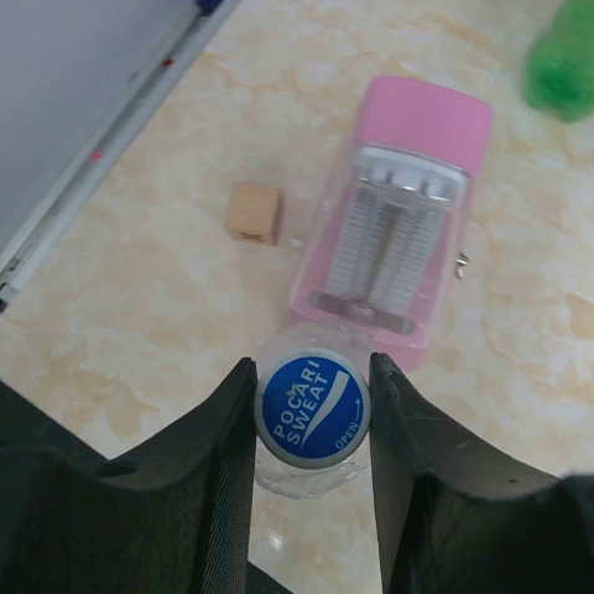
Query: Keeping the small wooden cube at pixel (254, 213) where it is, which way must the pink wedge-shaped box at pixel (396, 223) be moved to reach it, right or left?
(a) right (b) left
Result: (b)
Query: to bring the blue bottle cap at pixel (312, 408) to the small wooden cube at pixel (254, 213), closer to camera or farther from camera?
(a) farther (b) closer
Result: (a)
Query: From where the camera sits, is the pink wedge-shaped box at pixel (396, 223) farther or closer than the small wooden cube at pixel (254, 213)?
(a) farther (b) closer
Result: (b)
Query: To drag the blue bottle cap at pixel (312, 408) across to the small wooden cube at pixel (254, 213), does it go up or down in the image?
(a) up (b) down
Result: (a)
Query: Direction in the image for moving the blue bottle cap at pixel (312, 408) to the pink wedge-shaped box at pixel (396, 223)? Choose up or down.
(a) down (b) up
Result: (b)
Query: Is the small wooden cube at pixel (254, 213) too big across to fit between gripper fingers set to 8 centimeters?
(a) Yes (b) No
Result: (b)
